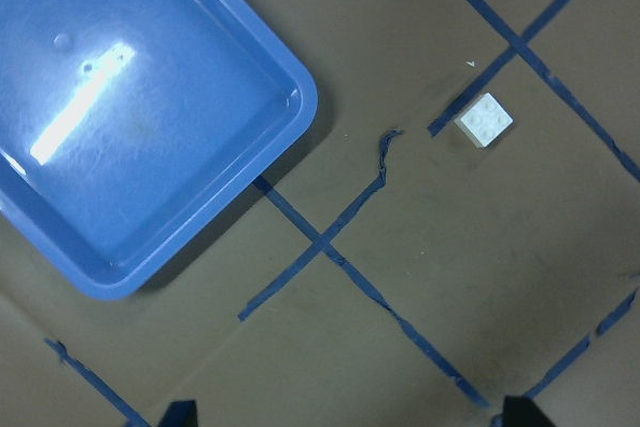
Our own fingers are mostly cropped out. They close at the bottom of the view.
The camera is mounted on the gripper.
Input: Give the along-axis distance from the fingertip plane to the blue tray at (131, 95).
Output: roughly 285 mm
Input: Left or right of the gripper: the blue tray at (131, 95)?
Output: left
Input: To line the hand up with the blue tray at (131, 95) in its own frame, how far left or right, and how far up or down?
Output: left: 167 mm; up: 148 mm
